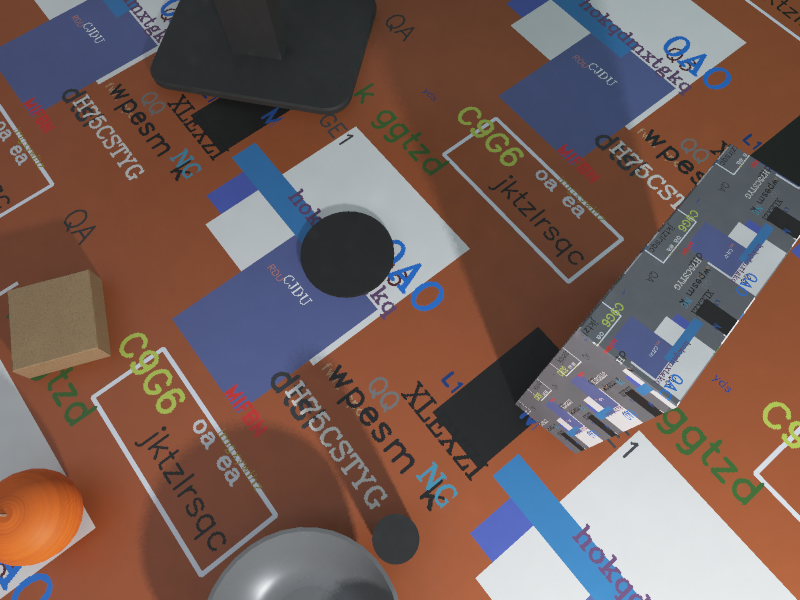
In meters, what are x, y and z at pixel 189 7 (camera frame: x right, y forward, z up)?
(-0.235, 0.668, 0.326)

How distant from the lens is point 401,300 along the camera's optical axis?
55.0 cm

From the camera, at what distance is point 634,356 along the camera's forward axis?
1.049 ft

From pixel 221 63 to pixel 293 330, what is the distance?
1.020ft

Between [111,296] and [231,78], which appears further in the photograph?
[231,78]

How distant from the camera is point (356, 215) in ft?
1.895

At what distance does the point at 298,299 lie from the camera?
1.809 feet

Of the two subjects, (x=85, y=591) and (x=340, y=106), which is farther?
(x=340, y=106)

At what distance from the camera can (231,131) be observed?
0.620 meters

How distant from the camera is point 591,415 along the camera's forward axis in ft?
1.332

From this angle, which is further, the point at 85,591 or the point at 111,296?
the point at 111,296

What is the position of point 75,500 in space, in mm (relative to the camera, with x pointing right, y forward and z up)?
(-247, 457, -153)

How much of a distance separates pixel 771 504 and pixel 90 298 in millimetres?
596

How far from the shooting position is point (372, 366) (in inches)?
20.78

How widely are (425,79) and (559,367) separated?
38.7cm

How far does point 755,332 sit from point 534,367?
0.661ft

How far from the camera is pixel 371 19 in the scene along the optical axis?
0.660m
